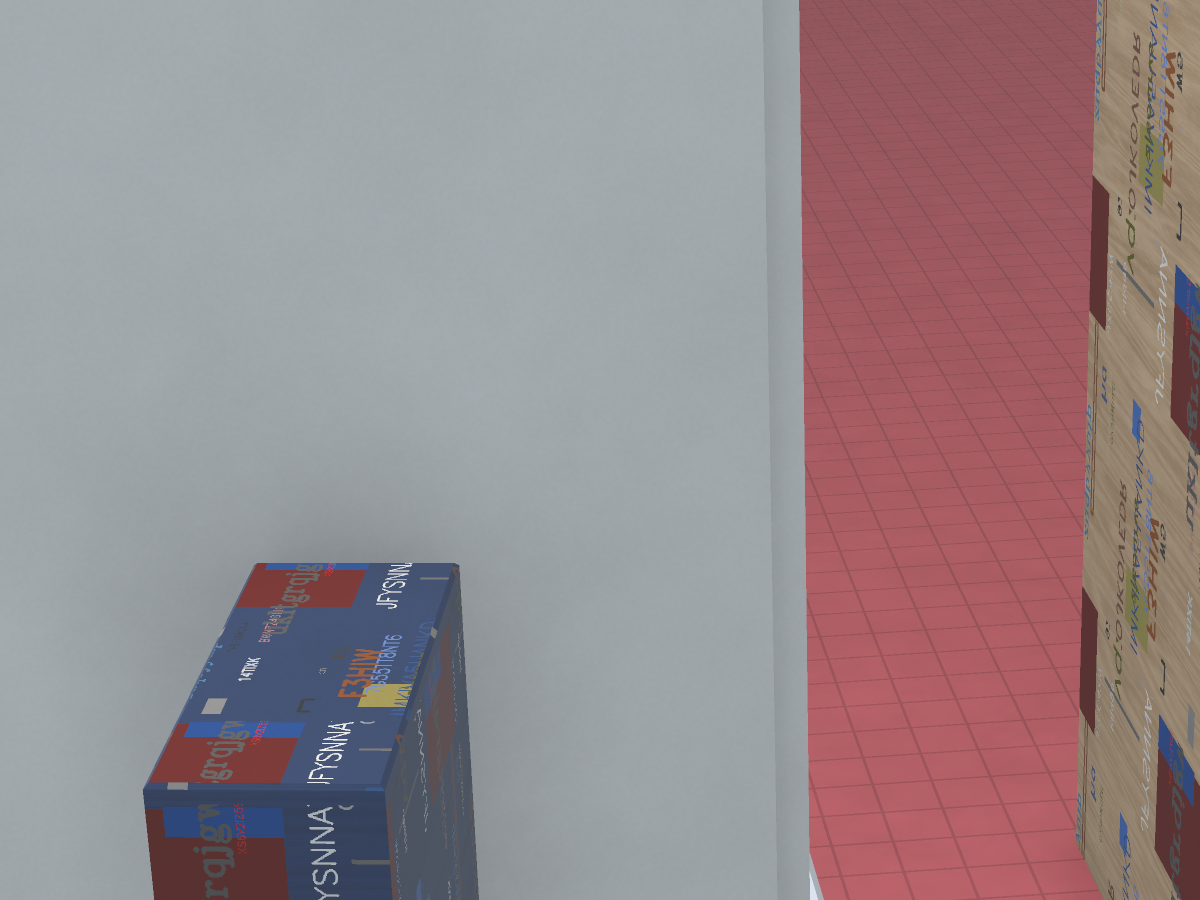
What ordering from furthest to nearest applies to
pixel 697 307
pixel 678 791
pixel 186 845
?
pixel 678 791 → pixel 697 307 → pixel 186 845

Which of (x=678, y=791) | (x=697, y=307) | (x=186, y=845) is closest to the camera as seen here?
(x=186, y=845)

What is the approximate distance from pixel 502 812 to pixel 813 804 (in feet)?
5.361

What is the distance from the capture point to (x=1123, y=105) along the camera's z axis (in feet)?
5.975

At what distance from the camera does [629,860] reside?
0.559 m

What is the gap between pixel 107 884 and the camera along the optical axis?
1.776 feet

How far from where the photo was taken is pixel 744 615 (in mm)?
545

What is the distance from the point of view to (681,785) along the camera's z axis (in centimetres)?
55.6

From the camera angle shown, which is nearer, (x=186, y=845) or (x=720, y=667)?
(x=186, y=845)

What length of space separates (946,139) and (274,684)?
353.9 centimetres

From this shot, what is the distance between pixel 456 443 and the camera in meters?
0.523

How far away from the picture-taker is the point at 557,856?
1.825 ft

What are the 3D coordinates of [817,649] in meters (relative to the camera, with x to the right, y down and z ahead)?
(0.183, 0.167, 2.419)

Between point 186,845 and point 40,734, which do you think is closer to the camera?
point 186,845

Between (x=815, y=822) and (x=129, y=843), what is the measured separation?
1629 millimetres

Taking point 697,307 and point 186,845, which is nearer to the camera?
point 186,845

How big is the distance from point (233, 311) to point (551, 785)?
0.113m

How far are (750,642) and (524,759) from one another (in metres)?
0.048

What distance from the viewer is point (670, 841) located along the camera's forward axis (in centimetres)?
55.9

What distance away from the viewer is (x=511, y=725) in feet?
1.787

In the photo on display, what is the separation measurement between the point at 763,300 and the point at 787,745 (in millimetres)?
93

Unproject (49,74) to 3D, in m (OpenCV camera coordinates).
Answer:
(-0.093, -0.063, 0.487)

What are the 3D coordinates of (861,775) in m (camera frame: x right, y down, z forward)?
(0.200, 0.249, 2.204)
